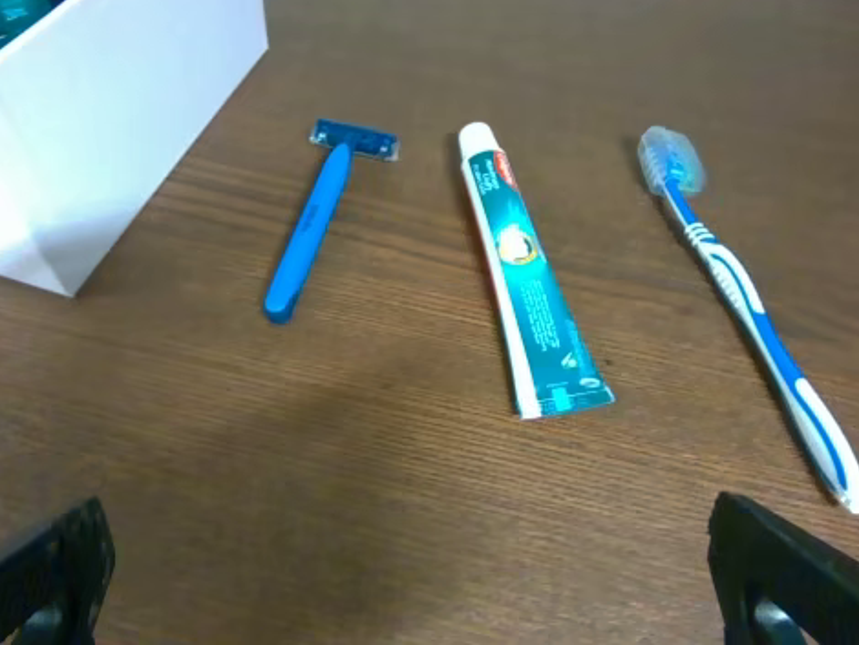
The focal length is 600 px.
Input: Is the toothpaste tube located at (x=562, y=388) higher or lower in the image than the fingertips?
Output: In the image, the toothpaste tube located at (x=562, y=388) appears higher than the fingertips.
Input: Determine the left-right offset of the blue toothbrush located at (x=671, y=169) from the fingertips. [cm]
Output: I'd say 13.0 centimetres right.
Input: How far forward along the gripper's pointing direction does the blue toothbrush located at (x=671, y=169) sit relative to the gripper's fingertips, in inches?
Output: 8.5 inches from the fingertips.
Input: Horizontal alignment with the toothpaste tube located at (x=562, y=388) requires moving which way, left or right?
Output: right
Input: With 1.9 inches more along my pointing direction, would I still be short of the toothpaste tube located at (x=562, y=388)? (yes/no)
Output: Yes
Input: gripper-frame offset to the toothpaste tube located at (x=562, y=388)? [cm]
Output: Go 6.0 centimetres right, 4.3 centimetres down and 11.4 centimetres forward.
